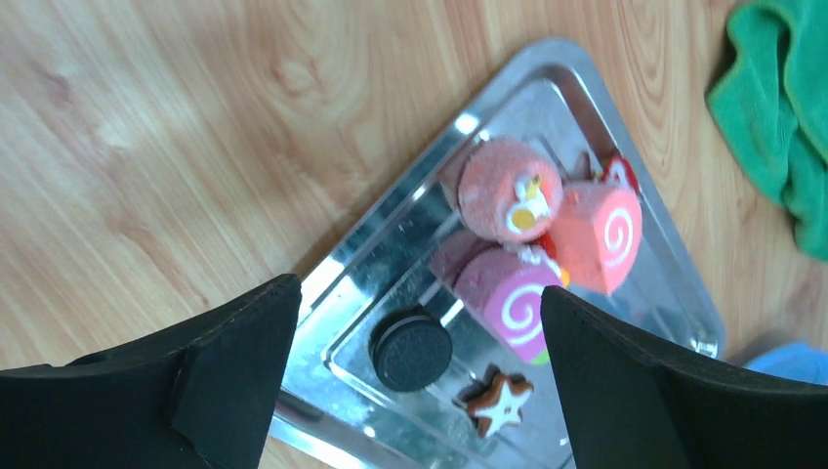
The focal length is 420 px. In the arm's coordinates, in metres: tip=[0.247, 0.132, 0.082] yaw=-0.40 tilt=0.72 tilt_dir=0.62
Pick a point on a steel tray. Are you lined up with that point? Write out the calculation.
Steel tray: pixel (360, 425)
Where the gripper would land if lowered straight down: (366, 243)
Error right in the image ≈ -0.002 m
Error up in the image ≈ -0.117 m
Image right, in the arm's axes = (cos(yaw), sin(yaw)) = (cos(-0.40), sin(-0.40)) = (0.921, -0.389)
Image up, in the arm's axes = (-sin(yaw), cos(yaw)) = (0.389, 0.921)
Move = error right * image right + error up * image up = -0.002 * (0.921, -0.389) + (-0.117) * (0.389, 0.921) = (-0.047, -0.107) m
Goal = tip + move = (0.247, 0.132) + (-0.047, -0.107) = (0.200, 0.025) m
Length of the move = sqrt((-0.047)^2 + (-0.107)^2) = 0.117 m
Lined up (within 0.02 m)? 0.117 >= 0.02, so no
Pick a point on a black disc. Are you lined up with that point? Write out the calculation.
Black disc: pixel (412, 341)
Where the gripper would land if lowered straight down: (366, 243)
Error right in the image ≈ 0.024 m
Error up in the image ≈ -0.057 m
Image right, in the arm's axes = (cos(yaw), sin(yaw)) = (cos(-0.40), sin(-0.40)) = (0.921, -0.389)
Image up, in the arm's axes = (-sin(yaw), cos(yaw)) = (0.389, 0.921)
Move = error right * image right + error up * image up = 0.024 * (0.921, -0.389) + (-0.057) * (0.389, 0.921) = (0.000, -0.062) m
Goal = tip + move = (0.247, 0.132) + (0.000, -0.062) = (0.247, 0.070) m
Length of the move = sqrt(0.000^2 + (-0.062)^2) = 0.062 m
Lined up (within 0.02 m)? 0.062 >= 0.02, so no
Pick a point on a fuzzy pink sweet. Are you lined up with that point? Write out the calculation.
Fuzzy pink sweet: pixel (596, 224)
Where the gripper would land if lowered straight down: (366, 243)
Error right in the image ≈ 0.112 m
Error up in the image ≈ 0.008 m
Image right, in the arm's axes = (cos(yaw), sin(yaw)) = (cos(-0.40), sin(-0.40)) = (0.921, -0.389)
Image up, in the arm's axes = (-sin(yaw), cos(yaw)) = (0.389, 0.921)
Move = error right * image right + error up * image up = 0.112 * (0.921, -0.389) + 0.008 * (0.389, 0.921) = (0.106, -0.036) m
Goal = tip + move = (0.247, 0.132) + (0.106, -0.036) = (0.353, 0.096) m
Length of the move = sqrt(0.106^2 + (-0.036)^2) = 0.112 m
Lined up (within 0.02 m)? 0.112 >= 0.02, so no
